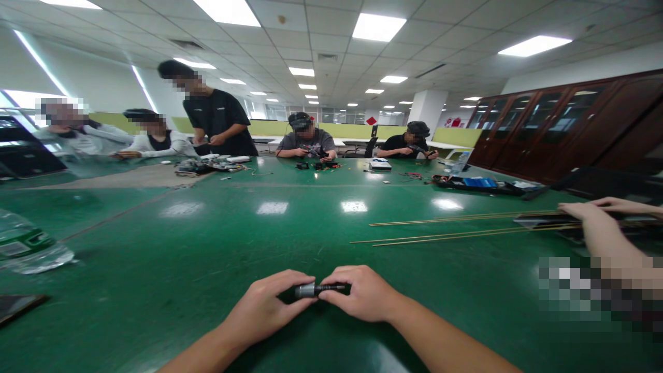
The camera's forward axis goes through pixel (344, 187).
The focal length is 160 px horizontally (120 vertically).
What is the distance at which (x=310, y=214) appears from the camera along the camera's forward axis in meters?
0.598

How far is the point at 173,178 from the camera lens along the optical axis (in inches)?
35.12

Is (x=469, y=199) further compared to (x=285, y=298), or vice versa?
(x=469, y=199)

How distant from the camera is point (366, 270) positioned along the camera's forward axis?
0.911 feet

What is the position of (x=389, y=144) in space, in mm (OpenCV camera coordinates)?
(483, -605, 1716)

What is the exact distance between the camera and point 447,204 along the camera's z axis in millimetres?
726

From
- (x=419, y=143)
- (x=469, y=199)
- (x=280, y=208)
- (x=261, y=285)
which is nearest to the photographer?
(x=261, y=285)

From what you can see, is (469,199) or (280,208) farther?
(469,199)

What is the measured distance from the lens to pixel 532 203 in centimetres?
78.1

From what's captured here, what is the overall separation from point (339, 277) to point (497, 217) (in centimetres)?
71.2

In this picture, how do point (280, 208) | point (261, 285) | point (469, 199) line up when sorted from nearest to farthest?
point (261, 285) < point (280, 208) < point (469, 199)

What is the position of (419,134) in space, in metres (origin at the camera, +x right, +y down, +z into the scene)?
(0.695, -0.653, 1.490)

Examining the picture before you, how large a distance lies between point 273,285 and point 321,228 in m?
0.288

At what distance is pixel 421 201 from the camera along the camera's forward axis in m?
0.735

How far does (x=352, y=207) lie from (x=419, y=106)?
6.677 meters

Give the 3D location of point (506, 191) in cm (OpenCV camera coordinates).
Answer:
(88.9, 2.9, 87.9)

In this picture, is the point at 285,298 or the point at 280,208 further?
the point at 280,208

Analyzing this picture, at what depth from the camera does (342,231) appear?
514 millimetres

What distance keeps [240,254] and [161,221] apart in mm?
374

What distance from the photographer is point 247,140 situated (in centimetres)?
152.5

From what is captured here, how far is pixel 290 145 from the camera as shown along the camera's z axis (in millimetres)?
1573

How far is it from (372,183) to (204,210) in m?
0.787

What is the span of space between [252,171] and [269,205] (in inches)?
22.89
